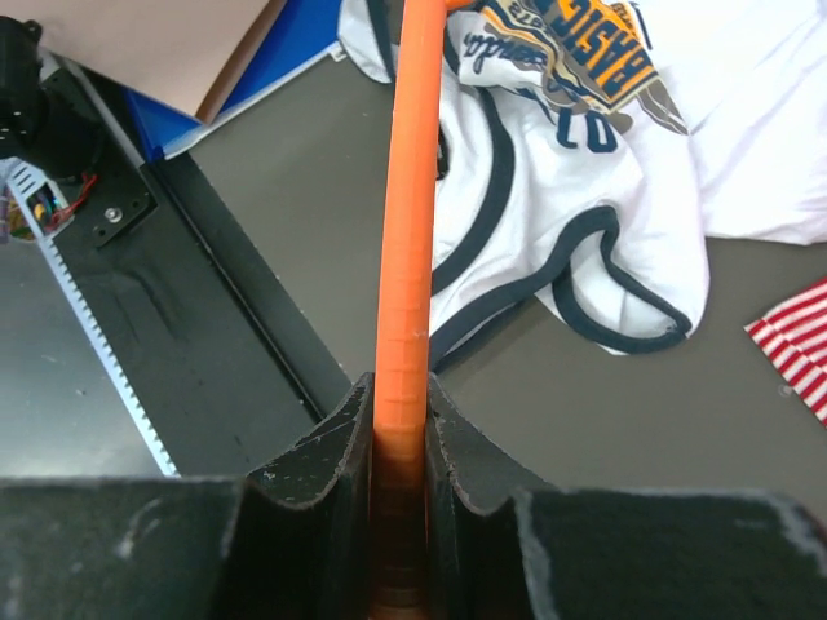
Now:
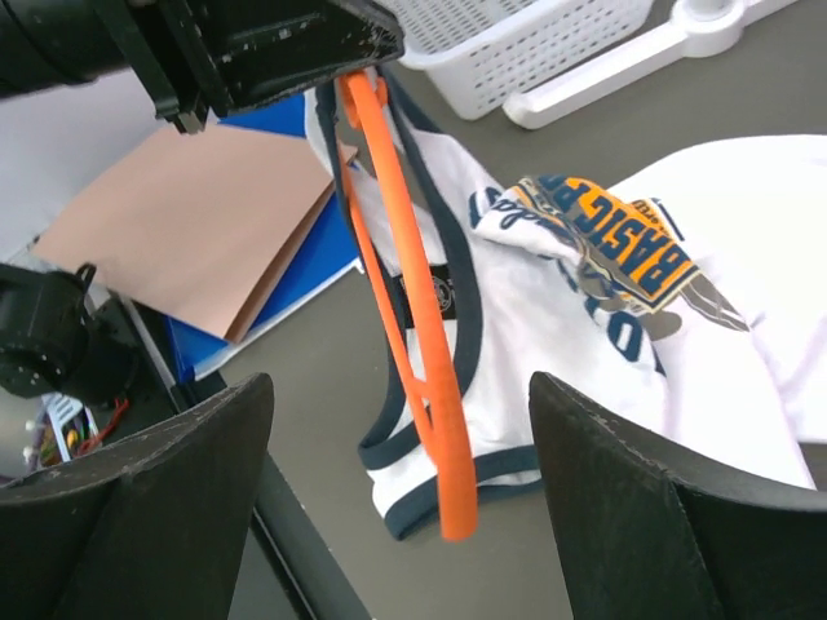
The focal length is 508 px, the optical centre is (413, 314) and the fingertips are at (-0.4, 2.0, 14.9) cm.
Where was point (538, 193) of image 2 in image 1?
[514, 1]
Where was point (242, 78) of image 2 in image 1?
out of view
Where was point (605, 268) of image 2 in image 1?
[574, 74]
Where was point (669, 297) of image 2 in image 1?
[626, 100]
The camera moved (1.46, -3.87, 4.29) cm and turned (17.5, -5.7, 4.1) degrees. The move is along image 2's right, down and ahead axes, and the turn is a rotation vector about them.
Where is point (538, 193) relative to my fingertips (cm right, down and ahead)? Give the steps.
In image 1: (514, 1)
Lens distortion: too large to triangulate
Estimated depth ≈ 33.3 cm
Right of the camera = (x - centre x) × depth / focal length = (538 - 413) × 33.3 / 508 = 8.2 cm
Down from the camera = (y - centre y) × depth / focal length = (193 - 314) × 33.3 / 508 = -7.9 cm
Offset = (right, down, depth) - fingertips = (8.2, -7.9, 33.3) - (-0.4, 2.0, 14.9) = (8.6, -9.9, 18.4) cm
Between the fingers? no
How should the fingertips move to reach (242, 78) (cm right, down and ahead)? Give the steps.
In image 1: out of view, so can't triangulate
Estimated depth ≈ 21.3 cm
Right of the camera ≈ -7.3 cm
Down from the camera ≈ -10.0 cm
Offset = (right, down, depth) - fingertips = (-7.3, -10.0, 21.3) - (-0.4, 2.0, 14.9) = (-6.9, -12.0, 6.4) cm
Between the fingers? no
